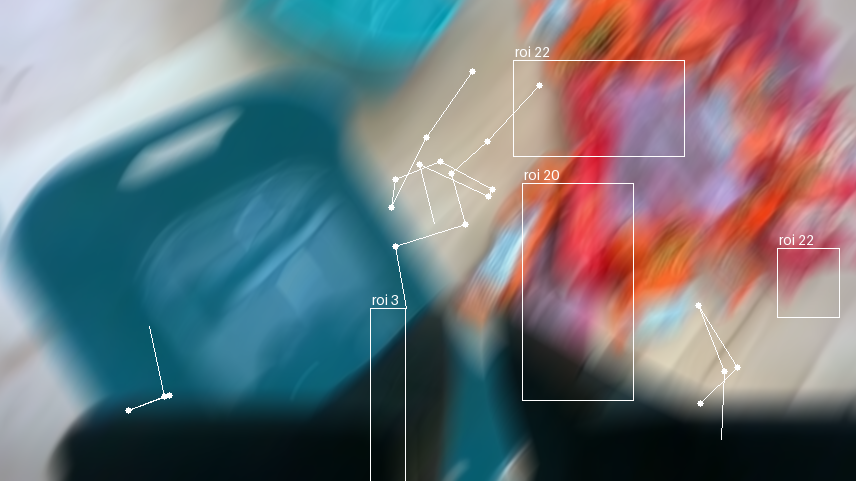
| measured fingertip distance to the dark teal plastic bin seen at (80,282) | 18.1 cm |
